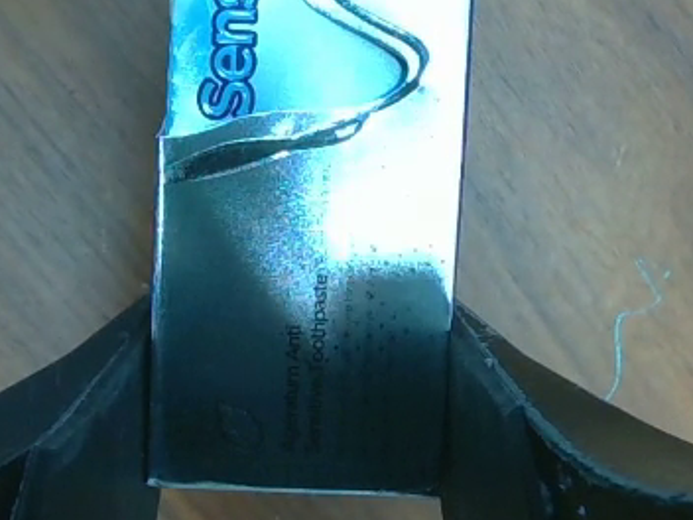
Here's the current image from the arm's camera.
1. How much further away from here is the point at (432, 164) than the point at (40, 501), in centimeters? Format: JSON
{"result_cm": 4.4}
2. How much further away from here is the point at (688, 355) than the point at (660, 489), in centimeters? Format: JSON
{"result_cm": 13.9}
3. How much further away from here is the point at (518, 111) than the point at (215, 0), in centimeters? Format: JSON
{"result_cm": 6.1}
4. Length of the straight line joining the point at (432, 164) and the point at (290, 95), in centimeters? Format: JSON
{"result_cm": 2.5}
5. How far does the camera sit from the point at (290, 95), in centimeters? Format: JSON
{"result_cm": 12.1}
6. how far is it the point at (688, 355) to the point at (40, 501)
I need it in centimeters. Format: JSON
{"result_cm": 16.7}
